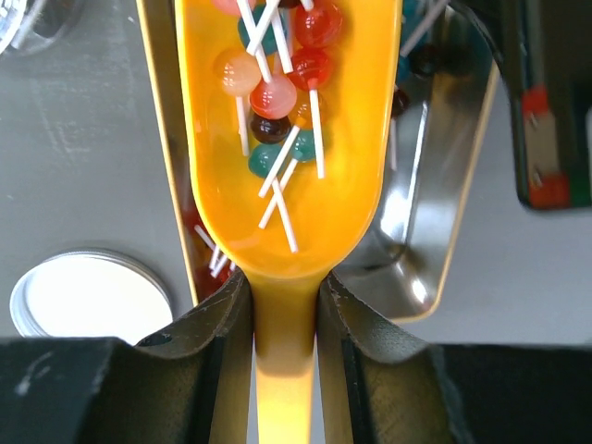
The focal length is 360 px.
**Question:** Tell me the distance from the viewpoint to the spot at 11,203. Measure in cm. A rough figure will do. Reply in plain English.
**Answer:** Depth: 18 cm.

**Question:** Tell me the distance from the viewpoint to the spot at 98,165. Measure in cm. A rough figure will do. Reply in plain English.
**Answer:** Depth: 17 cm.

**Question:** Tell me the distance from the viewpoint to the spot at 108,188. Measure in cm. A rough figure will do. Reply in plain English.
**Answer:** Depth: 18 cm.

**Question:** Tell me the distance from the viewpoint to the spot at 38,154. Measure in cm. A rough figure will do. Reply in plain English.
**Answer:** Depth: 17 cm.

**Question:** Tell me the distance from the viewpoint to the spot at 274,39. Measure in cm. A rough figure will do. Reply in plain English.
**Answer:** Depth: 11 cm.

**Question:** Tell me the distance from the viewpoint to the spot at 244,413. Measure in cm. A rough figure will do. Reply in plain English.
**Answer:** Depth: 11 cm.

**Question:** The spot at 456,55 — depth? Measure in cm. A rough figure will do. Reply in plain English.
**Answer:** The depth is 15 cm.

